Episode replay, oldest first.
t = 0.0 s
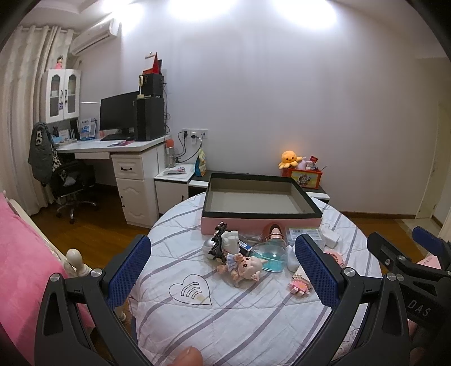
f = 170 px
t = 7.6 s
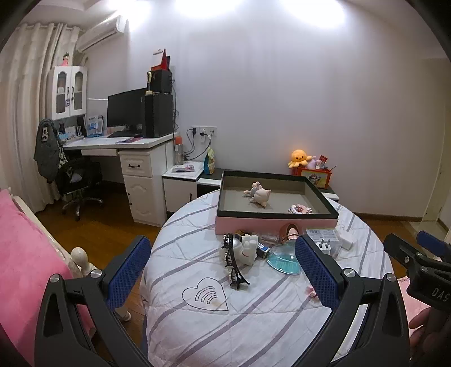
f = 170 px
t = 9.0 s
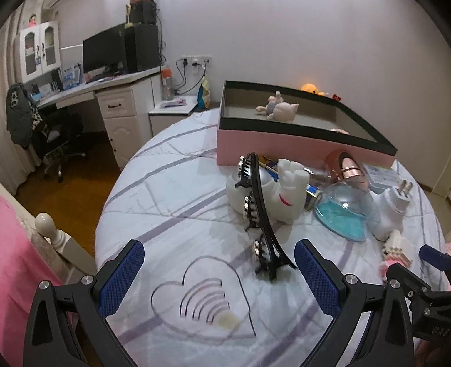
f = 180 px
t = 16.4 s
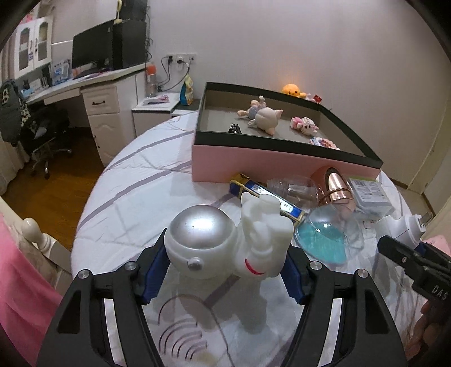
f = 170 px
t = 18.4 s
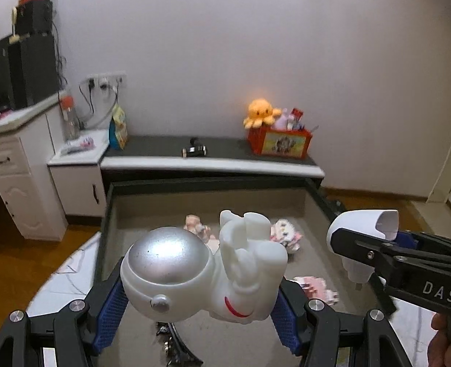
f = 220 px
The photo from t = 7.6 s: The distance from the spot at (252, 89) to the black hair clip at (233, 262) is 1.46 metres.
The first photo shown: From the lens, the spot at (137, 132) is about 1.28 metres away.
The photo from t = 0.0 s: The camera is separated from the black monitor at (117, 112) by 1.41 metres.
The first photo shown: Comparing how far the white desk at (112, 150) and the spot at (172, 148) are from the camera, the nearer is the white desk at (112, 150).
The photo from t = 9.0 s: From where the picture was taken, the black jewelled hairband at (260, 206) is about 0.12 metres away.
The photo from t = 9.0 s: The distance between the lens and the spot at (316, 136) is 0.19 metres.
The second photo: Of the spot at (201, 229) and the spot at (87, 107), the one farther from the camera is the spot at (87, 107).
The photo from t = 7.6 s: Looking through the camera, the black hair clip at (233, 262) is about 0.25 metres away.
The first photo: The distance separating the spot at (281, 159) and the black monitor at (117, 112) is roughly 1.70 metres.
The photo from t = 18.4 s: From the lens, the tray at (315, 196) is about 0.31 metres away.
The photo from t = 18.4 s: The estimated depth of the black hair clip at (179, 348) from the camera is 0.15 metres.
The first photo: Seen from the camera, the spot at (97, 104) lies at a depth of 1.58 metres.
